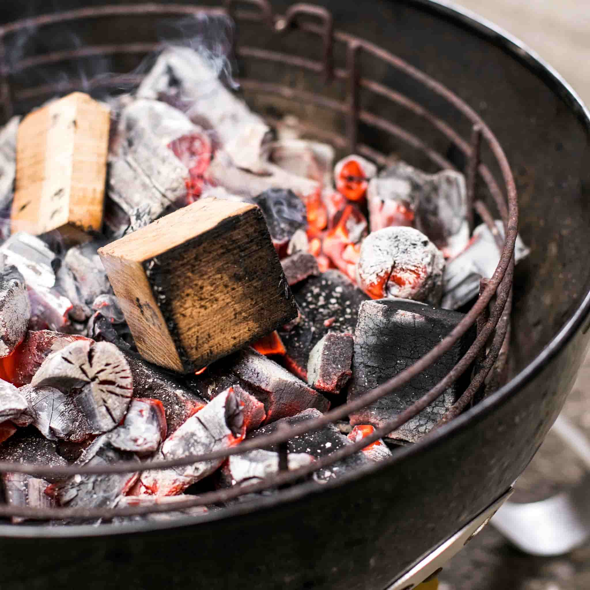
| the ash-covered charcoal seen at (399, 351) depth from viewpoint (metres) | 0.471 |
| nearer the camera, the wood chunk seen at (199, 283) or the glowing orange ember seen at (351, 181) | wood chunk |
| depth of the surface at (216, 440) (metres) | 0.437 |
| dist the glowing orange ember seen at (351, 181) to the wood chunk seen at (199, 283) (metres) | 0.185 |
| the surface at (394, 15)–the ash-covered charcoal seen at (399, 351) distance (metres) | 0.244 |
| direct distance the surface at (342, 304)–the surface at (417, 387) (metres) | 0.068 |
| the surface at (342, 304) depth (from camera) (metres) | 0.514 |
